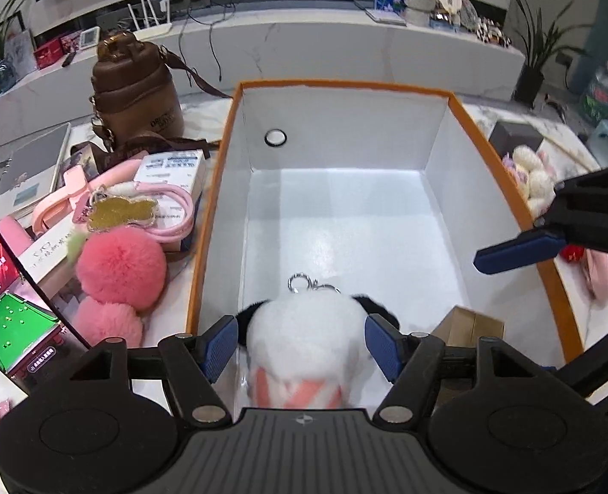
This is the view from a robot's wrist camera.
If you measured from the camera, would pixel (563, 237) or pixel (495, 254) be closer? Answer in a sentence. That's pixel (563, 237).
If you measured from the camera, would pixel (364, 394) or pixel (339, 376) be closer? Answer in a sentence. That's pixel (339, 376).
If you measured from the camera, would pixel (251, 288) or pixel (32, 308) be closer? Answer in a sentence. That's pixel (32, 308).
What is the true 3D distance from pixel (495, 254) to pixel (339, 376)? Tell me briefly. 111 mm
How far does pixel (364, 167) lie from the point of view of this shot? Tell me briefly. 357 mm.
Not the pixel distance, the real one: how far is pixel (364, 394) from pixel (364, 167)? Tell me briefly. About 246 mm apart.
